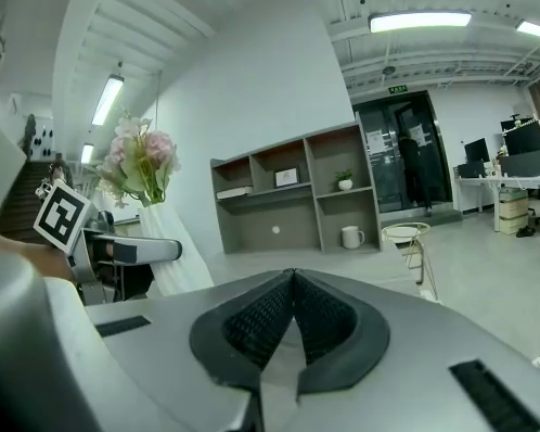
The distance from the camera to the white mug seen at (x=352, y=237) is 71.5 cm.
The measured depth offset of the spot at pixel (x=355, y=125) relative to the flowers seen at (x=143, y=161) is 39.0 cm.
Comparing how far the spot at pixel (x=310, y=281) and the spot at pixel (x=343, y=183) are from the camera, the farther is the spot at pixel (x=343, y=183).
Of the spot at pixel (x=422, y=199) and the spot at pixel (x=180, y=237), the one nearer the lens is the spot at pixel (x=180, y=237).
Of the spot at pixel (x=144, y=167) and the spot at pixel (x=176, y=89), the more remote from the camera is the spot at pixel (x=176, y=89).
